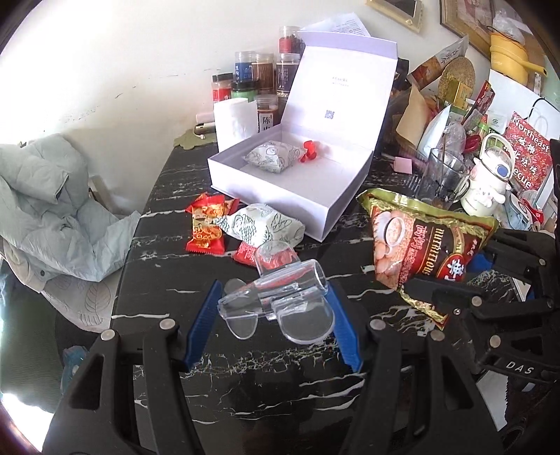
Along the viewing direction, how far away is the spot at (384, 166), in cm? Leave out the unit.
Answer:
44.7
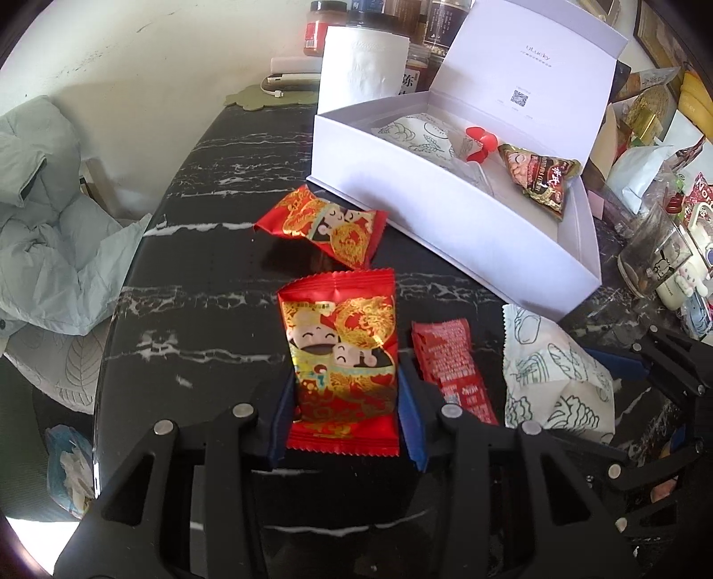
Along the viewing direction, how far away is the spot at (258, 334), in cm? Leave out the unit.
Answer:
13.6
